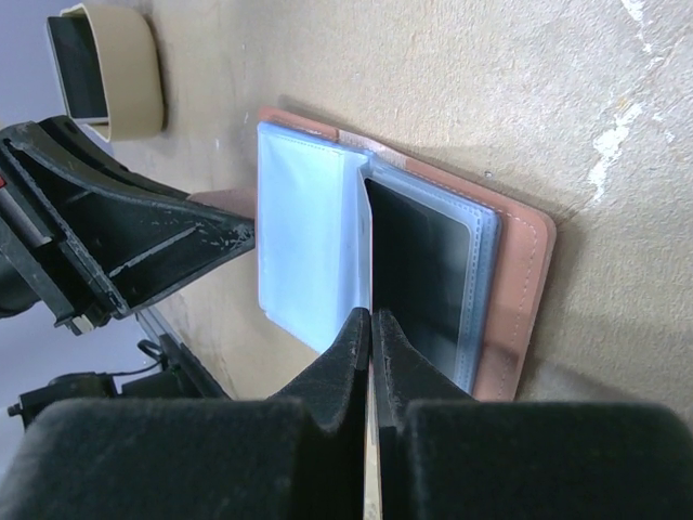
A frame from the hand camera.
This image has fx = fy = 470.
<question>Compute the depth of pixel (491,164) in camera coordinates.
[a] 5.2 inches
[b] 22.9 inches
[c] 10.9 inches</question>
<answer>[a] 5.2 inches</answer>
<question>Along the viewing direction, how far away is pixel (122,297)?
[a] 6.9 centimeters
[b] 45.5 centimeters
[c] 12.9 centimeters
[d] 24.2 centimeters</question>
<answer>[d] 24.2 centimeters</answer>
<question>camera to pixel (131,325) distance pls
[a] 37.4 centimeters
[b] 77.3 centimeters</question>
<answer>[b] 77.3 centimeters</answer>
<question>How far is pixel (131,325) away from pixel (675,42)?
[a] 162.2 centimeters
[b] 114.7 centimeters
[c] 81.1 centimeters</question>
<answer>[c] 81.1 centimeters</answer>
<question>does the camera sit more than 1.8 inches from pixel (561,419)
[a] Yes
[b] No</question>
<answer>[b] No</answer>
